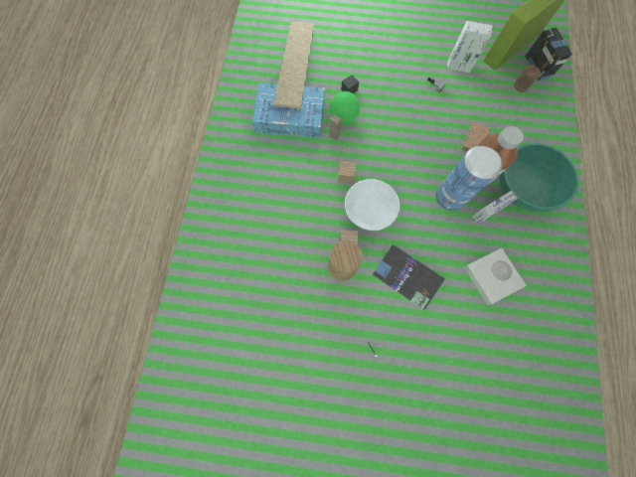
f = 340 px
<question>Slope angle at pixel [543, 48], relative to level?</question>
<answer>~90 deg</answer>
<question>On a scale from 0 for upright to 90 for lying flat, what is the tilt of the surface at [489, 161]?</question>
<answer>~90 deg</answer>
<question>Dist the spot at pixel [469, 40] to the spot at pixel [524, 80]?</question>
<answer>~13.6 cm</answer>
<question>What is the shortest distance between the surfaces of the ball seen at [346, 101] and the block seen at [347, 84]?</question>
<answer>~2.0 cm</answer>
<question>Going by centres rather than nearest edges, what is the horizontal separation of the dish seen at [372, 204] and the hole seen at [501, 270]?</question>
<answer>~23.8 cm</answer>
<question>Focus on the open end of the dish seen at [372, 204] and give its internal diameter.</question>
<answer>~9.1 cm</answer>
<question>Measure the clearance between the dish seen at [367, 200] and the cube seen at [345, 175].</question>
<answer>~1.2 cm</answer>
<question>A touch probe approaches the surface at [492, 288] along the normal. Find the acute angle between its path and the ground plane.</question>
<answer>~90 deg</answer>
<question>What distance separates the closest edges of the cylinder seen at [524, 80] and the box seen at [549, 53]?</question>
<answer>~2.4 cm</answer>
